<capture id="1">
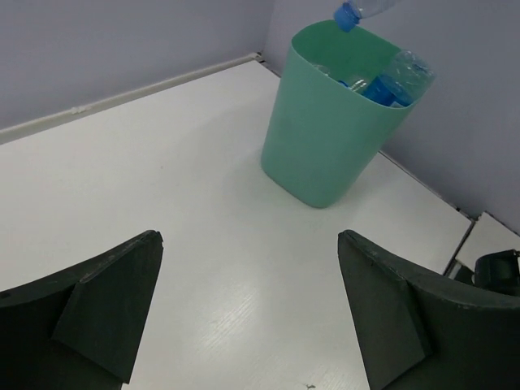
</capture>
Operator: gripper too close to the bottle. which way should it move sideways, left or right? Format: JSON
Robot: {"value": "left"}
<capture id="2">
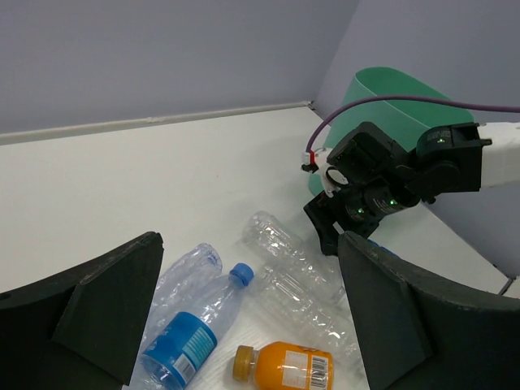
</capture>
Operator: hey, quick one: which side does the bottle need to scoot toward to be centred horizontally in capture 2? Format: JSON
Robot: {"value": "right"}
